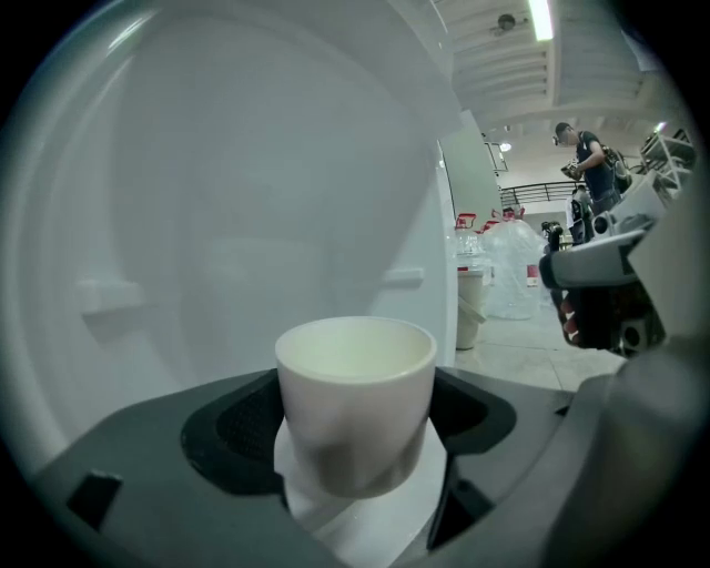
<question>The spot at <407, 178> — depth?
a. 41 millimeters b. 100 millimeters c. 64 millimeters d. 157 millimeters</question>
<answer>d. 157 millimeters</answer>
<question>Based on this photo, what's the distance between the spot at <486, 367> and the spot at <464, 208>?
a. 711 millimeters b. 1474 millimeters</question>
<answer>b. 1474 millimeters</answer>
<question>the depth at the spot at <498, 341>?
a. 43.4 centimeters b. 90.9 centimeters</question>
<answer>a. 43.4 centimeters</answer>
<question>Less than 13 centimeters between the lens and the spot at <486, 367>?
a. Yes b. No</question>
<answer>b. No</answer>
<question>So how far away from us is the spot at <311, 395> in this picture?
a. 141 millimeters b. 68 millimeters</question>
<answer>b. 68 millimeters</answer>
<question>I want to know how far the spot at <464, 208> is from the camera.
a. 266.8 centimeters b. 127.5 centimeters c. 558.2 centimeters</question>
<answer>b. 127.5 centimeters</answer>
